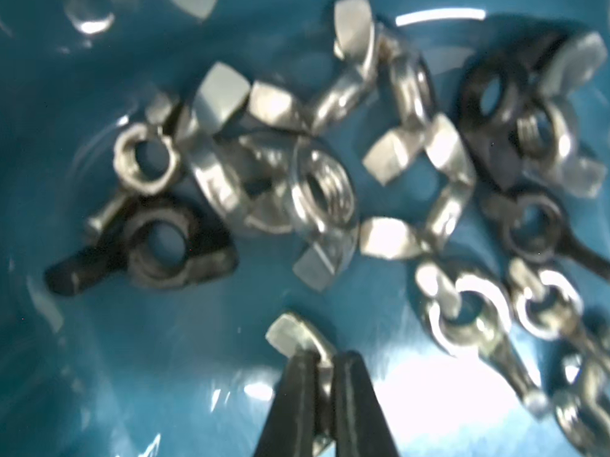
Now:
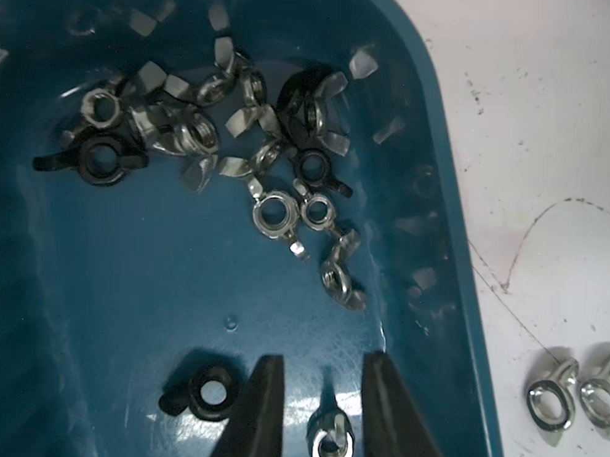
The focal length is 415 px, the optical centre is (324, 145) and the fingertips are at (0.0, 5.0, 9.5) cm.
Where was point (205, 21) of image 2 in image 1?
out of view
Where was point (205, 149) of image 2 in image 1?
[334, 219]
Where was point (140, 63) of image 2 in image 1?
[200, 69]
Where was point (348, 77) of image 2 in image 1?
[607, 44]
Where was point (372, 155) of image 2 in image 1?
out of view
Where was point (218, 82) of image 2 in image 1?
[350, 92]
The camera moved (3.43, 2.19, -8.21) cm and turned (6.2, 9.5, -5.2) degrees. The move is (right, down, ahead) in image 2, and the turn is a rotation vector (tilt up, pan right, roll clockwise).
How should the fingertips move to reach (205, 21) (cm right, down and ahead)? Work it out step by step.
Same point in image 1: out of view, so can't triangulate
Estimated depth ≈ 15.0 cm
Right of the camera ≈ -4.3 cm
Down from the camera ≈ -4.2 cm
Offset = (right, down, depth) − fingertips = (-4.3, -4.2, 15.0) − (0.0, 5.0, 9.5) = (-4.3, -9.2, 5.5) cm
Between the fingers? no
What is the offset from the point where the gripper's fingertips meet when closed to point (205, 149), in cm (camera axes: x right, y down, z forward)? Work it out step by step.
Same point in image 1: (334, 219)
Lens distortion: small
Corrected for the turn = (334, 219) rotated by (-6.2, -9.5, 5.2) degrees = (255, 265)
Shift in y = 265 − 149 = 116 px
Pixels from centre = 265 − 145 = 120 px
Depth = (focal length × move down − pixels from centre × move ahead) / shift = (415 × 2.19 − 120 × (-8.21)) / 116 = (908.85 − (-985.2)) / 116 = 1894.05 / 116 = 16.3 cm
Right of the camera = (x − centre x) × depth / focal length = (205 − 324) × 16.3 / 415 = -4.7 cm
Down from the camera = (y − centre y) × depth / focal length = (149 − 145) × 16.3 / 415 = 0.2 cm
Offset = (right, down, depth) − fingertips = (-4.7, 0.2, 16.3) − (0.0, 5.0, 9.5) = (-4.7, -4.8, 6.8) cm
Between the fingers? no
